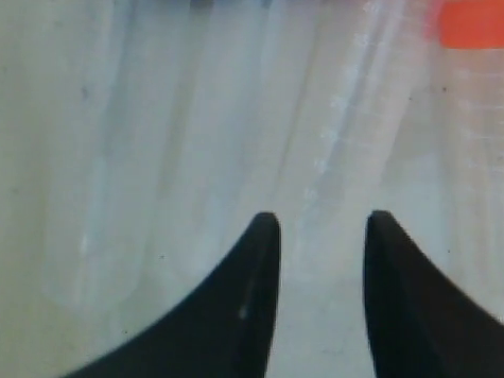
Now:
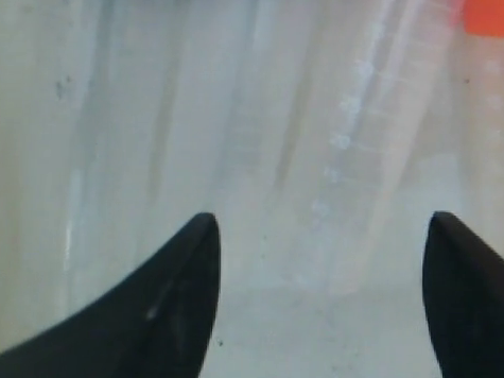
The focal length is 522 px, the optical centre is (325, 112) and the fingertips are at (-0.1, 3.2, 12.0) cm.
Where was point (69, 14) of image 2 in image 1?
[98, 28]
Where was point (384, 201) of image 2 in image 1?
[369, 191]
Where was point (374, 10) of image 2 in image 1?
[360, 23]
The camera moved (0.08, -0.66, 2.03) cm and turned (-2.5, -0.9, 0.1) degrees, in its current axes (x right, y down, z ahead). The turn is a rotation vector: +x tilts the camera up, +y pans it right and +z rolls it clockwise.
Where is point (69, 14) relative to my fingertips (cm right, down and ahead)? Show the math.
Same point in image 1: (98, 28)
Lens distortion: small
With the camera's turn undone = (98, 28) rotated by (2.5, 0.9, -0.1) degrees = (106, 5)
Shift in x = 106 - 69 = 37 px
Pixels from centre = 106 - 325 = -219 px
Depth = (focal length * move right - pixels from centre * move ahead) / shift = (522 * 0.08 - (-219) * 2.03) / 37 = (41.76 - (-444.57)) / 37 = 486.33 / 37 = 13.1 cm
Right of the camera = (x - centre x) * depth / focal length = (69 - 325) * 13.1 / 522 = -6.4 cm
Down from the camera = (y - centre y) * depth / focal length = (14 - 112) * 13.1 / 522 = -2.5 cm
Offset = (right, down, depth) - fingertips = (-6.4, -2.5, 13.1) - (-0.1, 3.2, 12.0) = (-6.3, -5.7, 1.1) cm
Between the fingers? no
